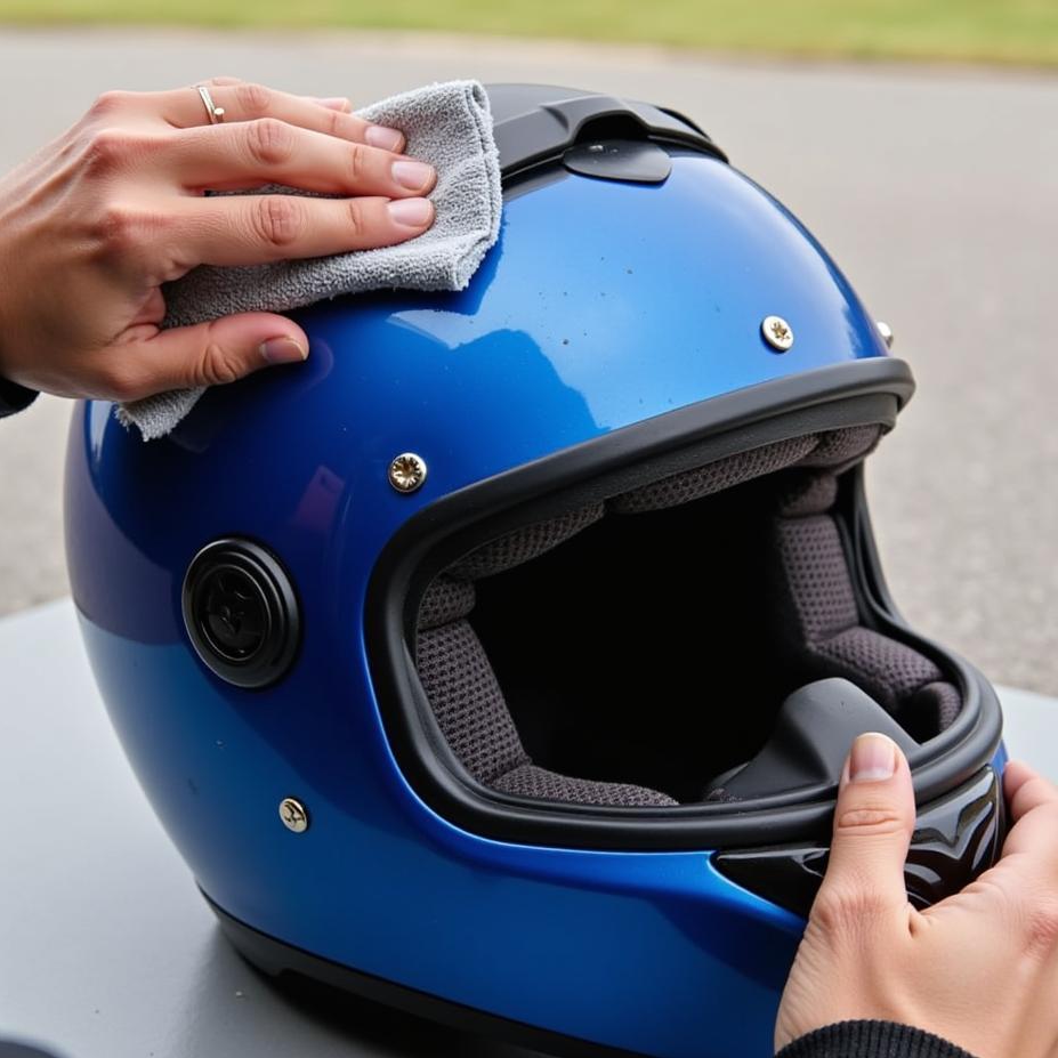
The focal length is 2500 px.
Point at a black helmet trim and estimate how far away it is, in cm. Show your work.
Pixel: (628, 475)
Endpoints: (385, 709), (866, 535)
Span in pixels = √((866 − 385)² + (709 − 535)²) = 512 px
Real span ≈ 13.9 cm
Depth = focal length × real span / span in pixels = 2500 × 13.9 / 512 = 67.9 cm
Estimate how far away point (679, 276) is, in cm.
69.2
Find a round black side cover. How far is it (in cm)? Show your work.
Pixel: (241, 613)
Endpoints: (219, 540), (264, 685)
Span in pixels = √((264 − 219)² + (685 − 540)²) = 152 px
Real span ≈ 4.2 cm
Depth = focal length × real span / span in pixels = 2500 × 4.2 / 152 = 69.1 cm
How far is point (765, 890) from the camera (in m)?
0.68
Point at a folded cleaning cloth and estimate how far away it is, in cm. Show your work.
Pixel: (410, 263)
Endpoints: (119, 414), (493, 144)
Span in pixels = √((493 − 119)² + (414 − 144)²) = 461 px
Real span ≈ 12.7 cm
Depth = focal length × real span / span in pixels = 2500 × 12.7 / 461 = 68.9 cm
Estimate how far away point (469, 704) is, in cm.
69.8
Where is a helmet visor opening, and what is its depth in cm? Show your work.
Pixel: (663, 631)
Endpoints: (429, 701), (855, 580)
Span in pixels = √((855 − 429)² + (701 − 580)²) = 443 px
Real span ≈ 14.8 cm
Depth = focal length × real span / span in pixels = 2500 × 14.8 / 443 = 83.5 cm
